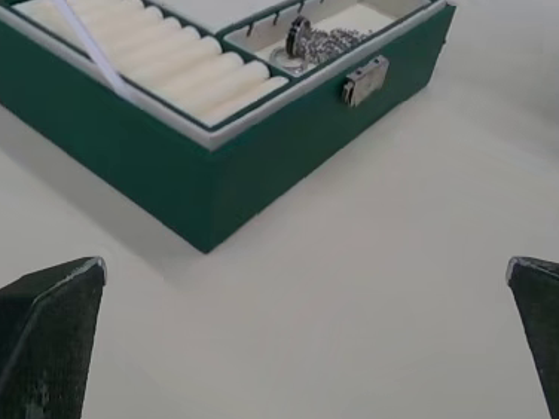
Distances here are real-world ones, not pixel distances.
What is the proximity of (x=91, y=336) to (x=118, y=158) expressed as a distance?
18.1cm

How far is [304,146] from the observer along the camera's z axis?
0.293 m

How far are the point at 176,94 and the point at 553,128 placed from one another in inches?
9.85

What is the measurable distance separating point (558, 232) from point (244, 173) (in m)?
0.168

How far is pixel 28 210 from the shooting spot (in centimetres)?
26.2

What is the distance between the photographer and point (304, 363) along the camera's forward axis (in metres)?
0.227

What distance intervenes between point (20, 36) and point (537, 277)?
26.0 cm

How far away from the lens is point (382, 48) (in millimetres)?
316

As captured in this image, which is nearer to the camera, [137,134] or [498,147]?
[137,134]

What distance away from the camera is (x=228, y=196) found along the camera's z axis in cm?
25.4

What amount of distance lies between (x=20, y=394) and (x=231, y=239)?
20.6 cm

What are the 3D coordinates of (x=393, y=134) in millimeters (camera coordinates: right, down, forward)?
(67, -45, 351)

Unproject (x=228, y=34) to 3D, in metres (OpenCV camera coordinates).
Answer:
(-0.027, -0.089, 0.298)

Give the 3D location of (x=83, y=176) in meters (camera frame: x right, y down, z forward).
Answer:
(-0.097, -0.016, 0.285)

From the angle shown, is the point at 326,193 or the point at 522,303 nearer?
the point at 522,303

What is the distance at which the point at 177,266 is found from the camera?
0.252m

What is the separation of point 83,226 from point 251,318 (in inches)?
3.48

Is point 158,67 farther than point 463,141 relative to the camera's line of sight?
No

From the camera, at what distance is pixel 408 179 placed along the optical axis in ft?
1.053

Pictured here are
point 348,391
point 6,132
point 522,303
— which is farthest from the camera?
point 6,132

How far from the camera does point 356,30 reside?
0.367 m

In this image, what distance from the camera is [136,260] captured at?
25.1 centimetres

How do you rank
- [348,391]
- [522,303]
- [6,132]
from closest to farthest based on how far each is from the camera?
[522,303], [348,391], [6,132]
